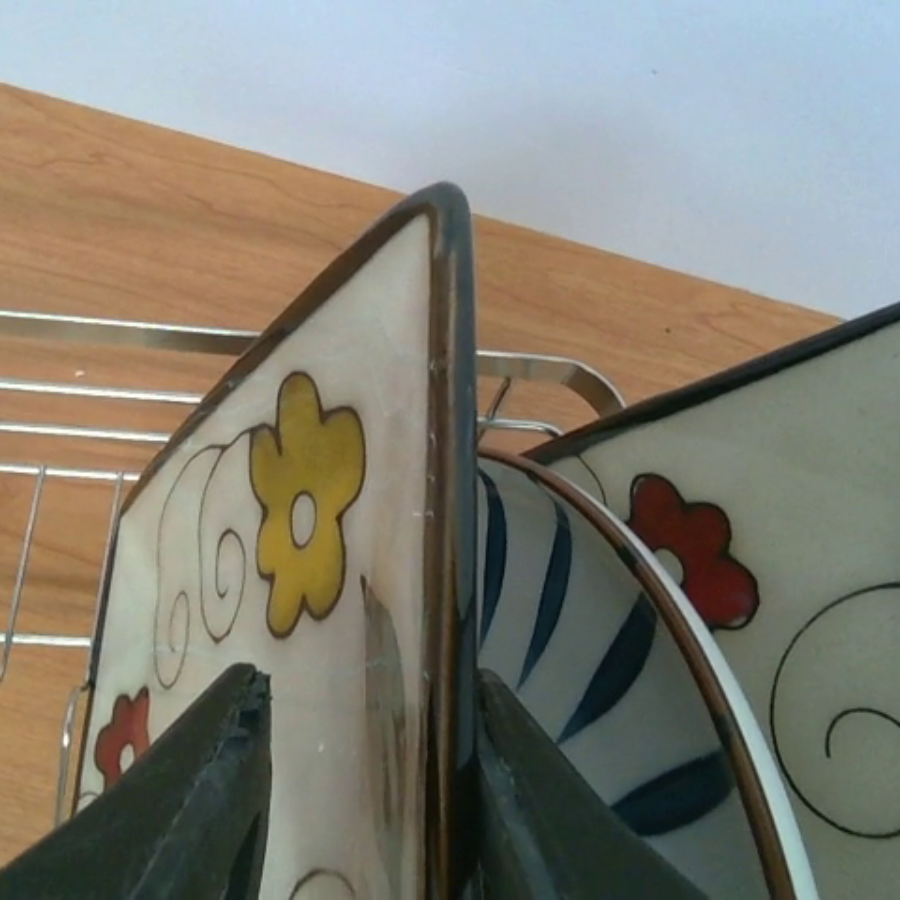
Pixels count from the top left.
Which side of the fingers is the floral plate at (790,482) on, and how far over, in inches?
Maybe 3.0 in to the right.
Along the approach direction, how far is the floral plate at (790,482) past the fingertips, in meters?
The floral plate at (790,482) is 0.047 m ahead.
